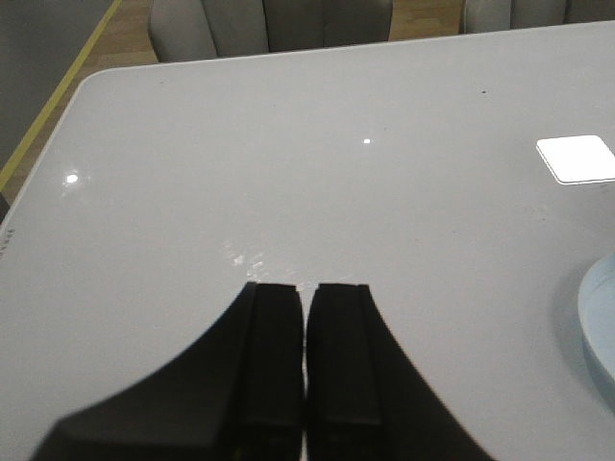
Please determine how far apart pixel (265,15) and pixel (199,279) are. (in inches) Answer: About 29.2 in.
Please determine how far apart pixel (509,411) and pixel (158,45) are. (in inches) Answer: About 33.4 in.
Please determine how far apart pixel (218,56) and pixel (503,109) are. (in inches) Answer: About 24.8 in.
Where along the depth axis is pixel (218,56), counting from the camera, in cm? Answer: About 102.5 cm.
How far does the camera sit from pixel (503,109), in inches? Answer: About 25.1 in.
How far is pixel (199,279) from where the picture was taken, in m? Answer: About 0.477 m.
